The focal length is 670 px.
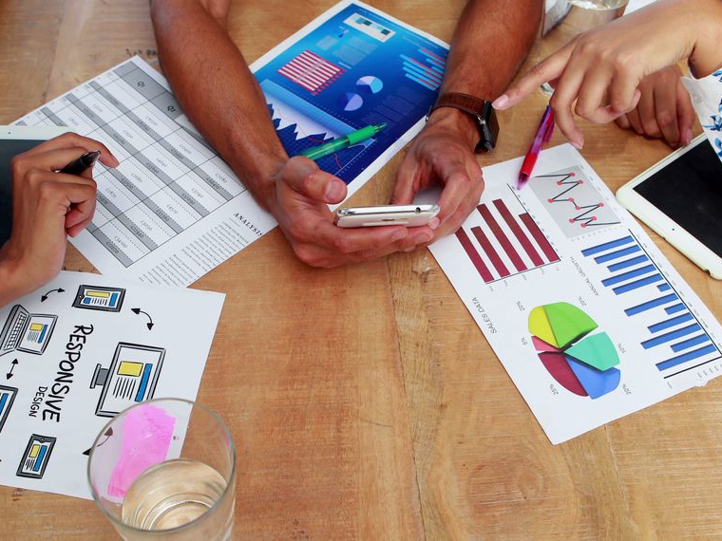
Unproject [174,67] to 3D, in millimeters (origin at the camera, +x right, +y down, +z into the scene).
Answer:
(-270, -293, 956)

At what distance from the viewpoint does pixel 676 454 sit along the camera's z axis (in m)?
0.68

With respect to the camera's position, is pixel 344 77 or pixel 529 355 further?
pixel 344 77

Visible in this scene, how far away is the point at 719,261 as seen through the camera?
0.82 meters

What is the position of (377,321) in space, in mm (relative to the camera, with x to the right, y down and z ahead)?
(19, 58, 760)

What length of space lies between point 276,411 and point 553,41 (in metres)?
0.76

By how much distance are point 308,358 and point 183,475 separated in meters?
0.18

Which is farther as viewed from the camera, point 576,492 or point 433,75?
point 433,75

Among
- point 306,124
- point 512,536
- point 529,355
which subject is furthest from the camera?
point 306,124

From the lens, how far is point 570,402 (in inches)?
27.8

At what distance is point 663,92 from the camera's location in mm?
934

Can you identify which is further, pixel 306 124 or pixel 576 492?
pixel 306 124

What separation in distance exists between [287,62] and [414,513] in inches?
27.0

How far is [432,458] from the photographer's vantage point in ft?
2.17

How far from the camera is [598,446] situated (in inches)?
26.8

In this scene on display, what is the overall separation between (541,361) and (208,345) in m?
0.36

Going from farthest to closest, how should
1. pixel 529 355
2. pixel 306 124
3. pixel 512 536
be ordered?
pixel 306 124, pixel 529 355, pixel 512 536

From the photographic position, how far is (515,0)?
3.43ft

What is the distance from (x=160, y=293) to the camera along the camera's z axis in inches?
30.0

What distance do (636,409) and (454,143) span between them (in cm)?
39

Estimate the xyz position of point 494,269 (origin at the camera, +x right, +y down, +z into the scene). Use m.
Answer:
(0.16, 0.00, 0.81)

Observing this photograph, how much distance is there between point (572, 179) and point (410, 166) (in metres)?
0.22

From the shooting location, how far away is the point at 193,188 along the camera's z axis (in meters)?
0.87
